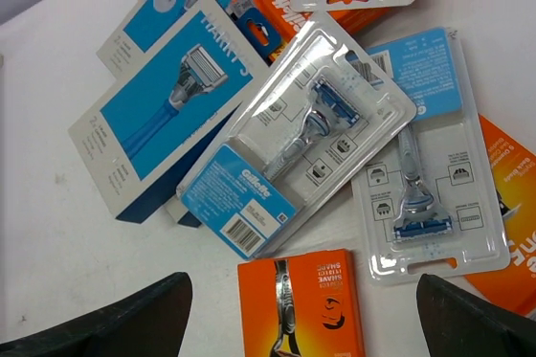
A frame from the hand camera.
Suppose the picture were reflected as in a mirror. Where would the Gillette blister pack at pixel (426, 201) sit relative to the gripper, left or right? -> left
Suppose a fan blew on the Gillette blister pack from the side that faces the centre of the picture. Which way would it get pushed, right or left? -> right
